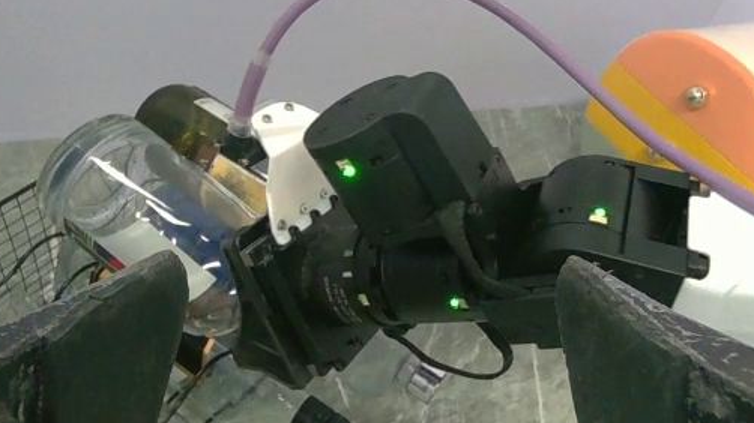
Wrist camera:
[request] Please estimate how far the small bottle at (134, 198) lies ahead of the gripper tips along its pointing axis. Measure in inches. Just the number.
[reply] 7.0
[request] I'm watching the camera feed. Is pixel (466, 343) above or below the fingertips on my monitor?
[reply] below
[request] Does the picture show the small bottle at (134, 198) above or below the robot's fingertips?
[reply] above
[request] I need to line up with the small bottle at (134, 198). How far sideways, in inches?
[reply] 6.5 to the left
